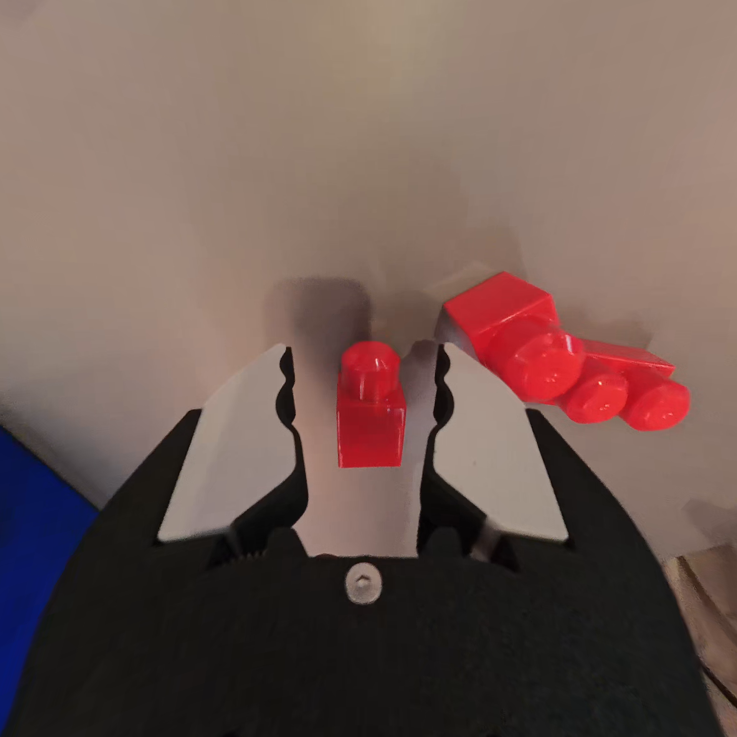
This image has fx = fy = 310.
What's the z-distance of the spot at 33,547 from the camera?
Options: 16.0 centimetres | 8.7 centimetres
16.0 centimetres
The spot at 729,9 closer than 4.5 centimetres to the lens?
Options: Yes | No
No
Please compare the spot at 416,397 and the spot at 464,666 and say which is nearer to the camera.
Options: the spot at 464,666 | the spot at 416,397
the spot at 464,666
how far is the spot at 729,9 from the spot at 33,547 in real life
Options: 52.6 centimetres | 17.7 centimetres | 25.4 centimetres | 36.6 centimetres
36.6 centimetres
